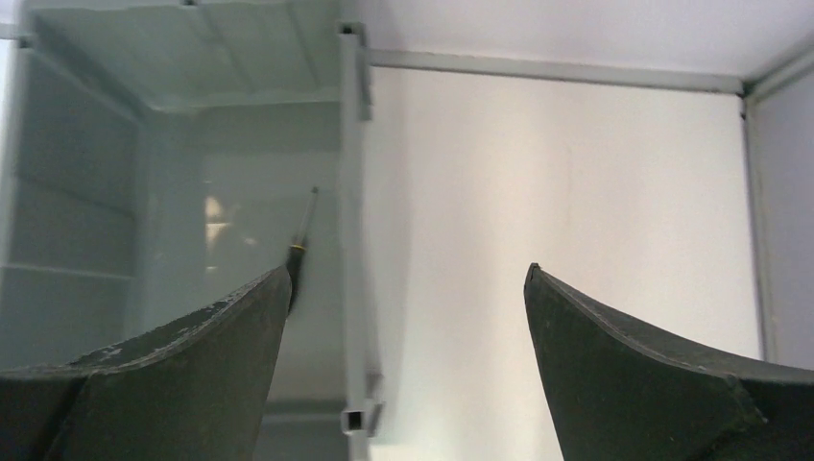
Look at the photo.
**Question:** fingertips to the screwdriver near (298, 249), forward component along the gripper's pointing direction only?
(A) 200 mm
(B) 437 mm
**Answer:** A

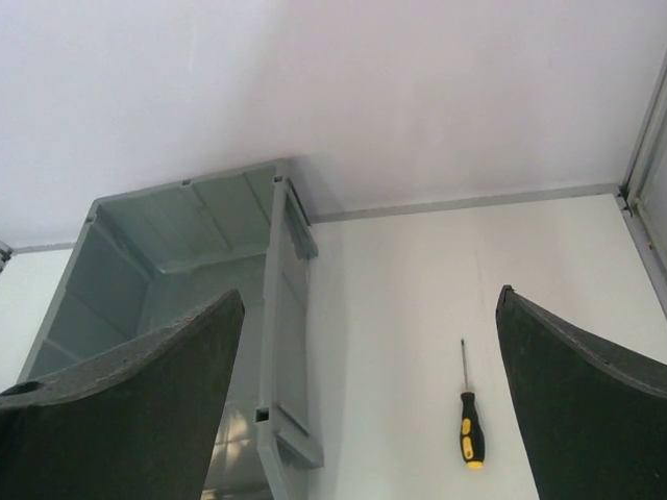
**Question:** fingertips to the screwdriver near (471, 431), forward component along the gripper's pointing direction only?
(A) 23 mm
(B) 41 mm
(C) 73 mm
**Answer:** C

